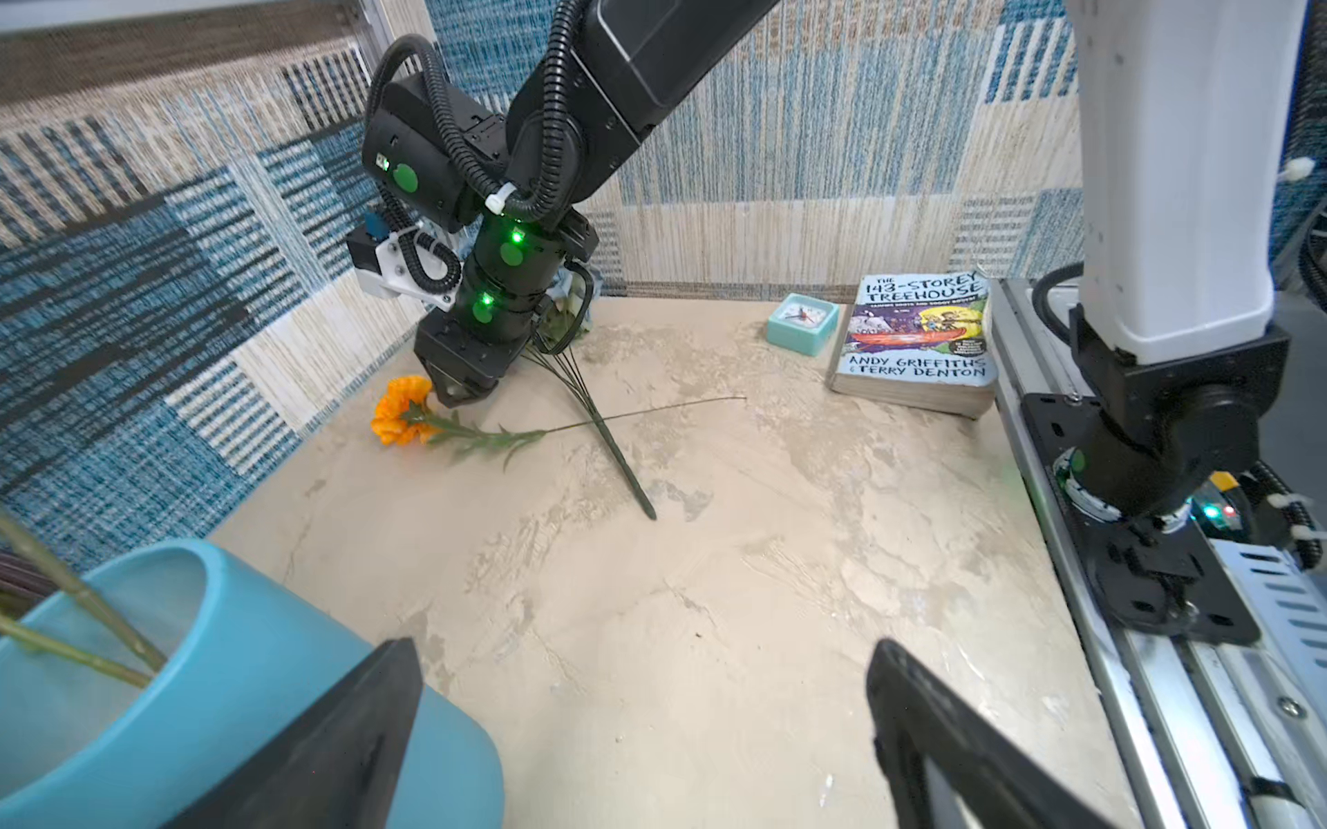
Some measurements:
**Give your best guess for how wide the teal clock is.**
The teal clock: about 0.068 meters.

**Need the closer of the book and the light-blue vase to the camera.**
Closer: the light-blue vase

